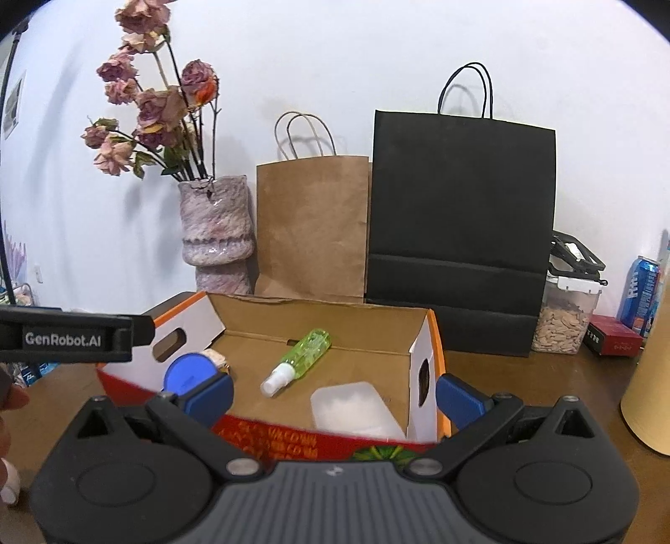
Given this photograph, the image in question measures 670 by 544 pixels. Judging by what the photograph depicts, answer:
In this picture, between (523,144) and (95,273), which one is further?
(95,273)

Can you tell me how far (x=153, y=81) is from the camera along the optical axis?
0.506 meters

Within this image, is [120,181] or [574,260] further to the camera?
[120,181]

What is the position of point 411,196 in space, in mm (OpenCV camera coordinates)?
(96, -138, 378)

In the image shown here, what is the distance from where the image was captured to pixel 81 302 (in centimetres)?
88.3

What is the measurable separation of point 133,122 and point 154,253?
0.357 metres

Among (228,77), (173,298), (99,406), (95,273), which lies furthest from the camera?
(95,273)

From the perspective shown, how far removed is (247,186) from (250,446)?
1.422 ft

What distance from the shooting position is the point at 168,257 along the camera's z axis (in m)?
0.668

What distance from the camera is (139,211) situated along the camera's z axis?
651 millimetres

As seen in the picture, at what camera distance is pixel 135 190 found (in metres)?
0.632

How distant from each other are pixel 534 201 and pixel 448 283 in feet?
0.534

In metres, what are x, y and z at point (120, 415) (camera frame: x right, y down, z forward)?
(-0.059, 0.031, 0.066)

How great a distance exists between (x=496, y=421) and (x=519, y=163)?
372 mm

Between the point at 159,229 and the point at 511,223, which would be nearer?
the point at 511,223

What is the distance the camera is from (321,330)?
1.360 feet

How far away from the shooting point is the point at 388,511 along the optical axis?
4.4cm

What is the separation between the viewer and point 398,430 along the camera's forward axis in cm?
23.1

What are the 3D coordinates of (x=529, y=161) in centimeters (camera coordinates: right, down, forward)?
(24.5, -17.9, 30.9)

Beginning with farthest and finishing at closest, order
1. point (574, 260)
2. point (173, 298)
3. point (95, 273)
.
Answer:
point (95, 273)
point (173, 298)
point (574, 260)

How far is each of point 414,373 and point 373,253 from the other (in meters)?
0.170

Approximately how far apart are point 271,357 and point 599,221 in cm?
58.7

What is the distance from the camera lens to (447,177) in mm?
356
